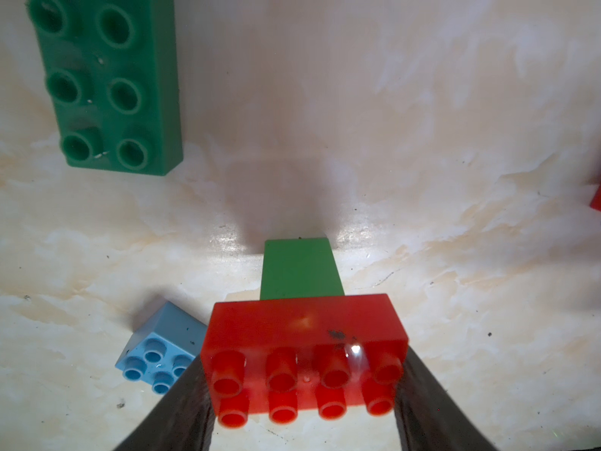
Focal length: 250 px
Which of the gripper's sides, right or left, faces away from the long green brick @ (x=109, y=86) from the wrist camera's view? right
Wiping the photo from its left edge toward its right edge, which gets reached sooner, the light blue brick @ (x=159, y=348) or the red brick @ (x=304, y=327)? the light blue brick
To make the red brick @ (x=304, y=327) bump the light blue brick @ (x=159, y=348) by a sideways shove, should the shove go leftward or rightward, as the camera sees it? leftward
Sweeping across the image from its left edge, which of the long green brick @ (x=109, y=86) or the small green brick @ (x=301, y=268) would the gripper draw level with first? the long green brick
Cropping away the upper part of the picture bit by bit, which of the small green brick @ (x=301, y=268) or the light blue brick @ (x=159, y=348) is the last to remain? the light blue brick
